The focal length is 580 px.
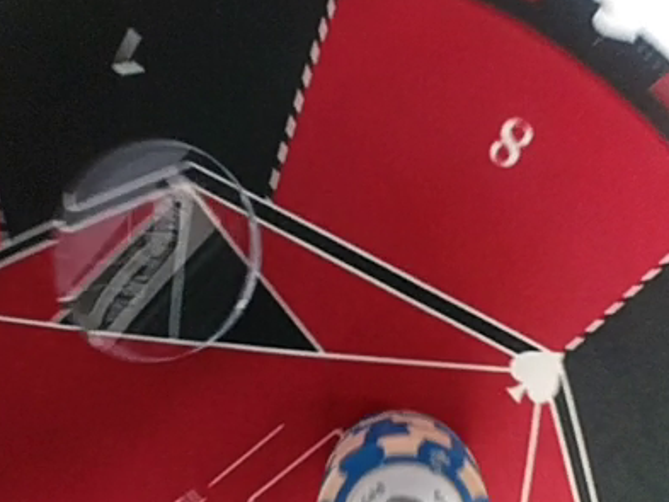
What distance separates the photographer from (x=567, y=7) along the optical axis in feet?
0.506

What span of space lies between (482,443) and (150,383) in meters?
0.095

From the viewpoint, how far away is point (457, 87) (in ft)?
0.509

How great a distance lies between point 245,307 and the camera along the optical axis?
155 millimetres

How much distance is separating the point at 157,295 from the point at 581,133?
0.128 meters

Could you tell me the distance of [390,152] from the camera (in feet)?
0.510

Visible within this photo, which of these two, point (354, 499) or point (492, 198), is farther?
point (492, 198)

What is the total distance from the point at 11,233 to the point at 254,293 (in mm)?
84

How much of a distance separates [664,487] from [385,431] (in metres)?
0.093

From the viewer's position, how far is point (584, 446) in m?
0.145

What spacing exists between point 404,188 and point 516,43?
55mm

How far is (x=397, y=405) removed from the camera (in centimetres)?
15.1

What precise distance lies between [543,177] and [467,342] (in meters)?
0.051

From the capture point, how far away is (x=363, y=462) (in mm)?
121

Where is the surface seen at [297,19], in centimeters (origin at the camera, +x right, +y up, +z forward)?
(-1.2, 6.8, 16.1)

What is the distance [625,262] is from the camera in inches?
5.81

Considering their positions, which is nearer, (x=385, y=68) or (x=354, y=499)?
(x=354, y=499)

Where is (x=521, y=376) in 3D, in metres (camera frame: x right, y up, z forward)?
(0.051, -0.034, 0.148)

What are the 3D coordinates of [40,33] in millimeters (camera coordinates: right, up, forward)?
(-100, 73, 169)

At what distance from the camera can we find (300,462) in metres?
0.152

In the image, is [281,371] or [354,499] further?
[281,371]
